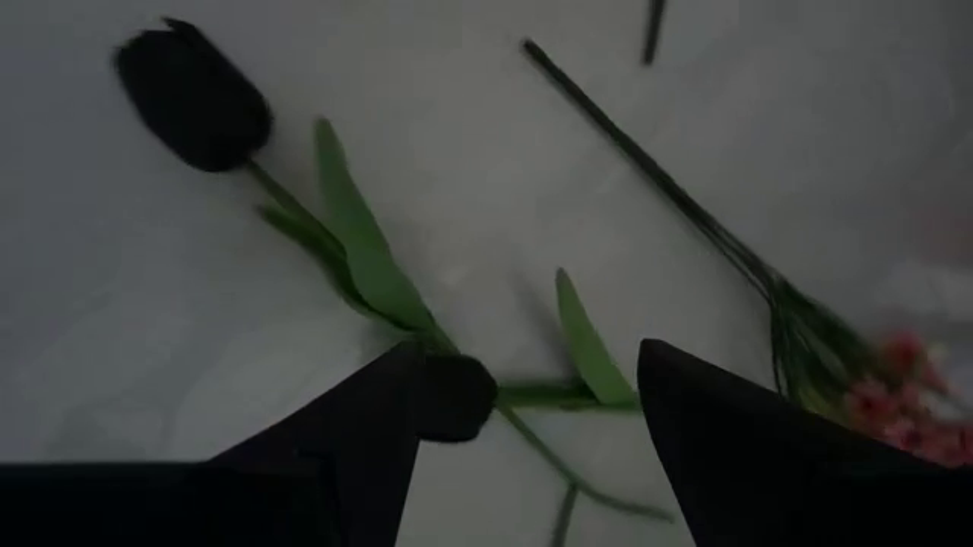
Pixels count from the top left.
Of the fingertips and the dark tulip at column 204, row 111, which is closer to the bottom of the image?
the fingertips

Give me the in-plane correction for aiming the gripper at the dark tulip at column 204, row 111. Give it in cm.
10.2 centimetres to the left; 5.2 centimetres up

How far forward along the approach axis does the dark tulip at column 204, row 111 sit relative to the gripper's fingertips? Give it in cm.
6.8 centimetres

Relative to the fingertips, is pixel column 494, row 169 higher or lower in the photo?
higher

